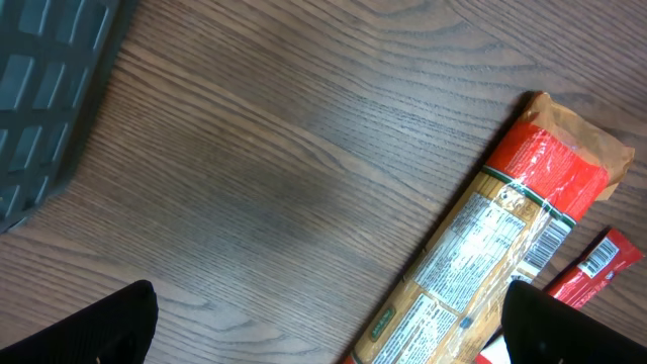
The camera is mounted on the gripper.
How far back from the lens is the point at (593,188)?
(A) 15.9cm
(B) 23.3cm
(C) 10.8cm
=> (B) 23.3cm
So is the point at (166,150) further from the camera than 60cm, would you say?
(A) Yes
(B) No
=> (B) No
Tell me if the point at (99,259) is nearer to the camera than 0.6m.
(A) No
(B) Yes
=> (B) Yes
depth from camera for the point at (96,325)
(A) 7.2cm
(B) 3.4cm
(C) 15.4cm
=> (A) 7.2cm
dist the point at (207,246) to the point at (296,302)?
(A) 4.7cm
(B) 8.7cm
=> (B) 8.7cm
